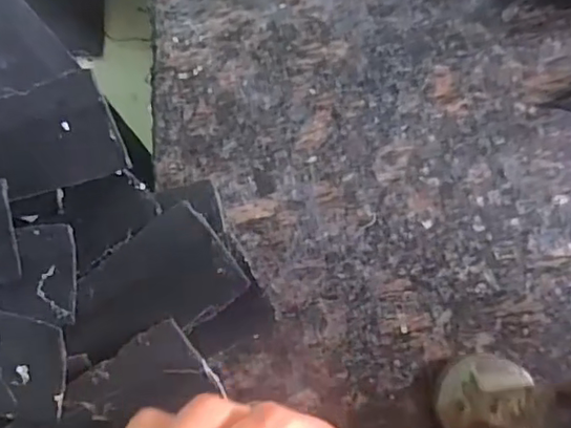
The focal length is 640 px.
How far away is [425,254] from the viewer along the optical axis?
0.727 ft

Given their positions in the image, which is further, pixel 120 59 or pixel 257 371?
pixel 120 59

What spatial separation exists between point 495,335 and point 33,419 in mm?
155

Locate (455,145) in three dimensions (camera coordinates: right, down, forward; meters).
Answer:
(0.056, -0.023, 0.226)

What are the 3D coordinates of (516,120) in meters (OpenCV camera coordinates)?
(0.077, -0.032, 0.228)

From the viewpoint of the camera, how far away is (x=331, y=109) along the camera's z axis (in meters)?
0.225

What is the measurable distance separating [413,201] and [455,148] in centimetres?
2.3

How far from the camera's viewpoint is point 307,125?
0.735 feet

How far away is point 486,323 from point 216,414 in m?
0.095

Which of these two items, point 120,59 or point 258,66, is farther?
point 120,59

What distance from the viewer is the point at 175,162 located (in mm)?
220

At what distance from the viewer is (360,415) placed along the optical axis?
0.216 metres

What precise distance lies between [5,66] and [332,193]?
0.132 metres

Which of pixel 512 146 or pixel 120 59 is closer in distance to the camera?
pixel 512 146

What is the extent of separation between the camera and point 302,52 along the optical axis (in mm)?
227

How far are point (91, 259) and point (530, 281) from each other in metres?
0.146

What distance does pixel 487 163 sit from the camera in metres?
0.226

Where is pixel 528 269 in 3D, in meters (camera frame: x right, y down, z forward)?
(0.079, 0.018, 0.223)

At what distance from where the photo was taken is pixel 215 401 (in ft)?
0.613

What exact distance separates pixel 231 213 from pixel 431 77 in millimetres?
83

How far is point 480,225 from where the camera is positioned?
0.223 meters
